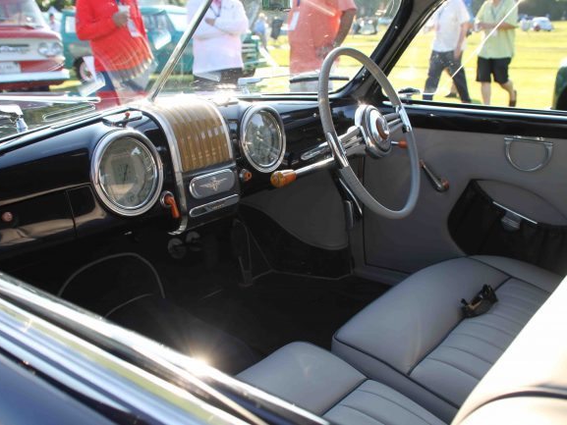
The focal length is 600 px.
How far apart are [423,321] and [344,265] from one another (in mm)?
1154

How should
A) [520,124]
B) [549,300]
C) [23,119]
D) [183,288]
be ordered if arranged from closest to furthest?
[549,300] → [23,119] → [520,124] → [183,288]

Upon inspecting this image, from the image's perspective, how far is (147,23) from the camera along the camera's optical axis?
219 cm

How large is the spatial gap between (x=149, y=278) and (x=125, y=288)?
142mm

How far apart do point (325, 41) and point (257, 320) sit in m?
1.23

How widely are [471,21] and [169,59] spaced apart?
1256 mm

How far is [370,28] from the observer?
8.08 feet

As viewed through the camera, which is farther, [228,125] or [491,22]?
[491,22]

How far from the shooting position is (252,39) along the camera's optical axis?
233 centimetres

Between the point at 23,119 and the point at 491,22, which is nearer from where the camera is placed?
the point at 23,119

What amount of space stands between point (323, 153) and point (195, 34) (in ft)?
2.02

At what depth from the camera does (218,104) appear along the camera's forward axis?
6.93 ft

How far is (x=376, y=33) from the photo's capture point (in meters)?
2.51

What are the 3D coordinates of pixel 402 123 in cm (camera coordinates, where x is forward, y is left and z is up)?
(231, -46, 34)

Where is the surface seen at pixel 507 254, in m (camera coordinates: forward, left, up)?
(2.43, -0.91, -0.17)

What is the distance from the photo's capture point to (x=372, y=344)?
5.48 ft

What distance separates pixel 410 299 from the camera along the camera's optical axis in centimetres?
185

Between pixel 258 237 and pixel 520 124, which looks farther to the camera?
pixel 258 237

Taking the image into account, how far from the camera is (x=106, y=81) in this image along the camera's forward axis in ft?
6.80

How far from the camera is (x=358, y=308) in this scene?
273 centimetres

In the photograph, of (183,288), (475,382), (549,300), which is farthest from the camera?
(183,288)

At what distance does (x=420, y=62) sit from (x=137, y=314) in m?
1.61

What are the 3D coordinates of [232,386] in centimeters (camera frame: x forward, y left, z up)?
(74, 6, -21)
